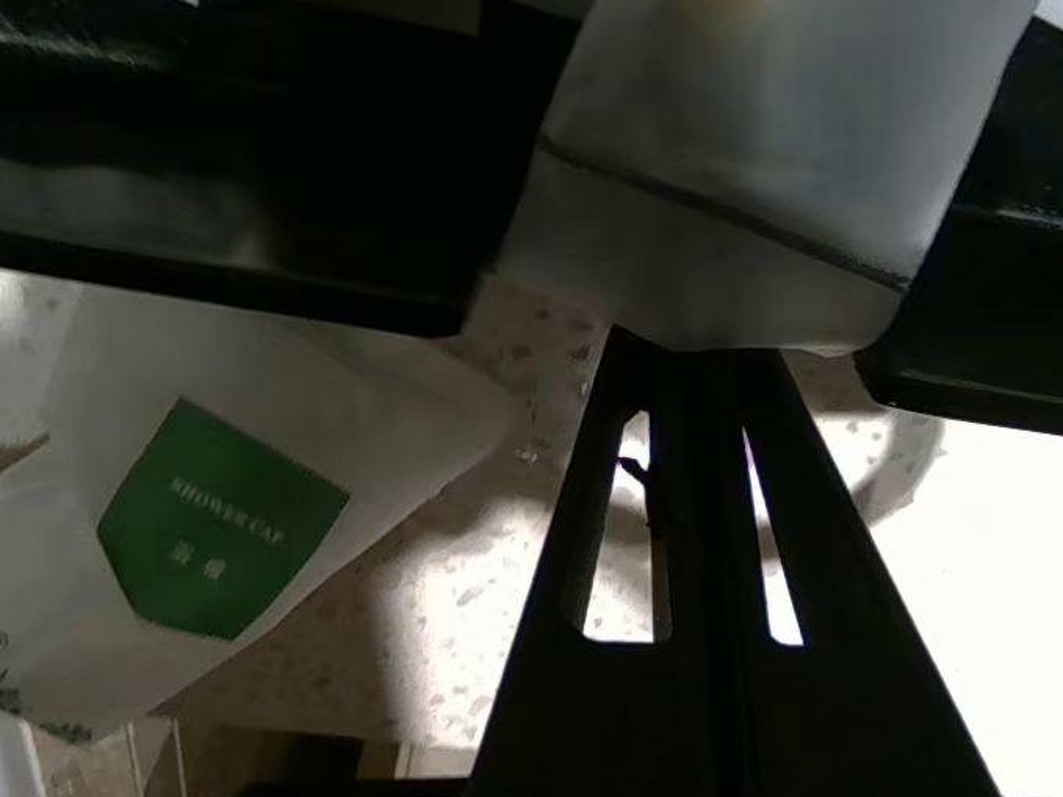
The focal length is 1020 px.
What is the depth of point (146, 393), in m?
0.143
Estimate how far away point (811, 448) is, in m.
0.102
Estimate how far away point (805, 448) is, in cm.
10.2
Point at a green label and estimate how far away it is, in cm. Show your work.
Location: (221, 512)
Edges: (153, 622), (264, 445)
Apparent size = sqrt((264 - 153)**2 + (622 - 445)**2) = 209 px
True size ~ 3.0 cm
Distance = focal length * true size / apparent size = 1020 * 3.0 / 209 = 14.6 cm
